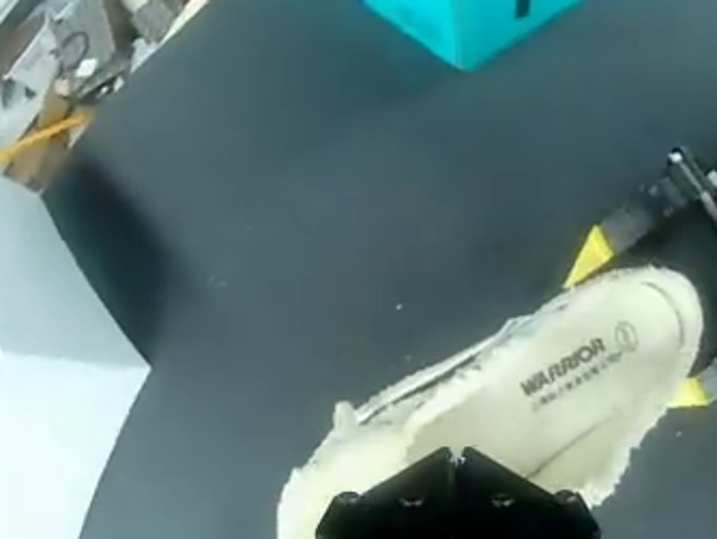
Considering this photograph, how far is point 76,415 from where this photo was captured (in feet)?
0.88

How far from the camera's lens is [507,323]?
0.26m

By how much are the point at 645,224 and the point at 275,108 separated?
0.911ft

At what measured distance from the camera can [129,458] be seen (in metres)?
0.31

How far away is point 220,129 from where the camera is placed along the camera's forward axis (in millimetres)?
353

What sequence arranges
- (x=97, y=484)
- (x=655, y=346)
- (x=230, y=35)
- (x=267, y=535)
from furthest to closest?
(x=230, y=35)
(x=97, y=484)
(x=267, y=535)
(x=655, y=346)

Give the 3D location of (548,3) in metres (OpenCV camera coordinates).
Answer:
(0.131, -0.204, 0.277)

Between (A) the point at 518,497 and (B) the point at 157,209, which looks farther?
(B) the point at 157,209

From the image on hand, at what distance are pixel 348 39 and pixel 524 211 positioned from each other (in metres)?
0.21

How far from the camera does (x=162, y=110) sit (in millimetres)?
380

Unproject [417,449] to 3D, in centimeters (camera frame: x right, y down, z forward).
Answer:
(2.1, 7.0, 16.6)

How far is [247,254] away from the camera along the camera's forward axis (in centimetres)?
31.6

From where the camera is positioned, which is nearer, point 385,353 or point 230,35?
point 385,353

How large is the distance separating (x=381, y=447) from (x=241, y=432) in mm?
157

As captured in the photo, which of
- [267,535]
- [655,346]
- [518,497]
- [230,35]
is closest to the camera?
[518,497]

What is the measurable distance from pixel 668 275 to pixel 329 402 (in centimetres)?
21.1

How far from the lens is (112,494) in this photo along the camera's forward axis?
303 millimetres

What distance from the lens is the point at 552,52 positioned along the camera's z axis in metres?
0.29

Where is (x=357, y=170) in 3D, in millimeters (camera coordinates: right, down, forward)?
(-2, -68, 309)

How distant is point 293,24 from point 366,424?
347 mm

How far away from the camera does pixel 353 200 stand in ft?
1.00

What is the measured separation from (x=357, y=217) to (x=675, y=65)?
0.28 meters

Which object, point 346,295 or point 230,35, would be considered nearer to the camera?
point 346,295
